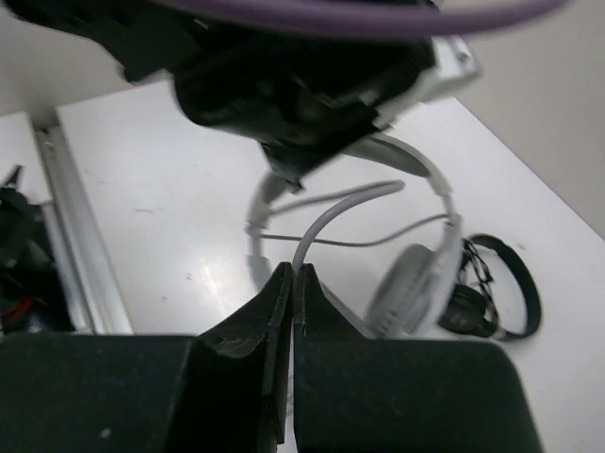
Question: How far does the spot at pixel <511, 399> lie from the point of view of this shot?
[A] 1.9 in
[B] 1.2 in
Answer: B

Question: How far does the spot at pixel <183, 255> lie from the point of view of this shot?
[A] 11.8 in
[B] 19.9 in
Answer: B

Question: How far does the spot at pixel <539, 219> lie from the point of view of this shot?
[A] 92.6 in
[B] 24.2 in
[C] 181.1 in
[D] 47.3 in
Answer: B

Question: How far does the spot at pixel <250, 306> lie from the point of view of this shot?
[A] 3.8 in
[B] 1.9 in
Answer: A

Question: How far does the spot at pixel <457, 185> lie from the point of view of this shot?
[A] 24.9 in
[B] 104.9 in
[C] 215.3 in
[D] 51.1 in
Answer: A

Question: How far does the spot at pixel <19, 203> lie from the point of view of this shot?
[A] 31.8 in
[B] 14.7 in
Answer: B

